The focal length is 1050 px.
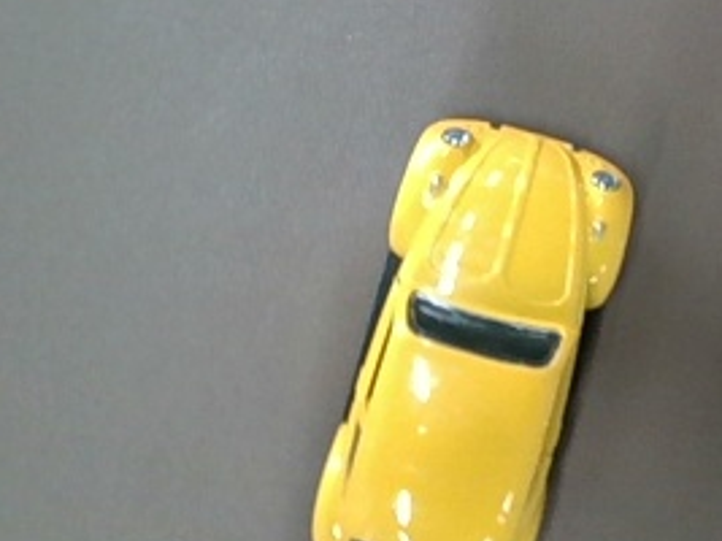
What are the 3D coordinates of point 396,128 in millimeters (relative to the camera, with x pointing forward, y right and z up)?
(225, 8, 30)

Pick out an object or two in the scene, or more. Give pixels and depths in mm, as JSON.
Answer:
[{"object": "car", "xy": [474, 382], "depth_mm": 199}]

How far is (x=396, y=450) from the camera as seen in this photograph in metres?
0.204

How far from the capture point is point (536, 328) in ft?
0.661

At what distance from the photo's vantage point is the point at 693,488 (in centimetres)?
22.9

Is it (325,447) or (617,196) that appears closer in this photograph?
(617,196)

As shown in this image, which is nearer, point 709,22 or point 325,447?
point 709,22

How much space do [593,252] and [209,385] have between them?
9.0 centimetres

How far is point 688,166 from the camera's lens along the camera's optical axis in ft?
0.712

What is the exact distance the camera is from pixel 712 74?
8.37 inches

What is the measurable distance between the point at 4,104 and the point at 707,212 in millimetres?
151

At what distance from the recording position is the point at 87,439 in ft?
0.812

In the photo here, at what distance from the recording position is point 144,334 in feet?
0.792

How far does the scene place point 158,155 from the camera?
0.768ft

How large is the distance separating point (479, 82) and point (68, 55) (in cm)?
8.7

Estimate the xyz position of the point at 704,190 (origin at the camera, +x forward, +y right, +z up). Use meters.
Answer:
(0.217, 0.074, 0.017)

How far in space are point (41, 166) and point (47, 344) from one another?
3.9 cm
